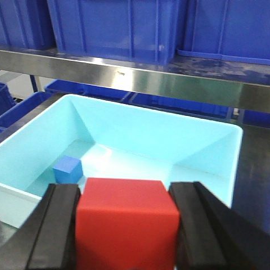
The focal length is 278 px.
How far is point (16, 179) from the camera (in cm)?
44.2
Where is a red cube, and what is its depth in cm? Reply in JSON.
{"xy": [126, 211], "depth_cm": 9.2}
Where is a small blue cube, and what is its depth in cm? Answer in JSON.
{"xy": [67, 169], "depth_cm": 44.9}
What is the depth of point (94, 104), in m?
0.518
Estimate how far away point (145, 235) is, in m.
0.095
